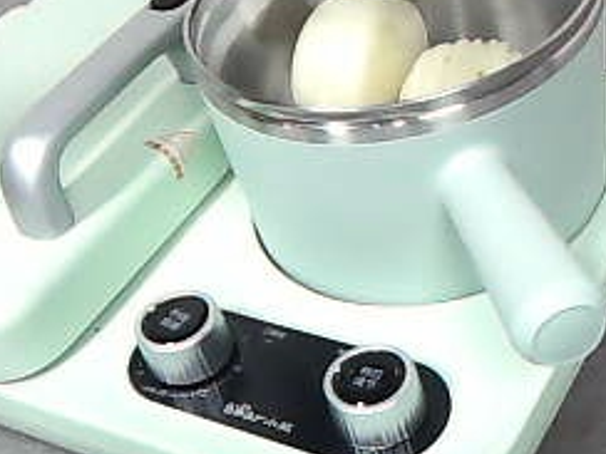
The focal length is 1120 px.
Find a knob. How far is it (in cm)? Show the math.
Location: (187, 338)
Edge pixels: (164, 298), (205, 380)
Size in the image = sqrt((205 - 164)^2 + (380 - 298)^2) = 92 px
Real size: about 3.7 cm
Depth = focal length * real size / size in the image = 1120 * 3.7 / 92 = 45.0 cm
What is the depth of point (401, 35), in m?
0.444
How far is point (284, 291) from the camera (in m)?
0.453
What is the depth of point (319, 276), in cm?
43.8
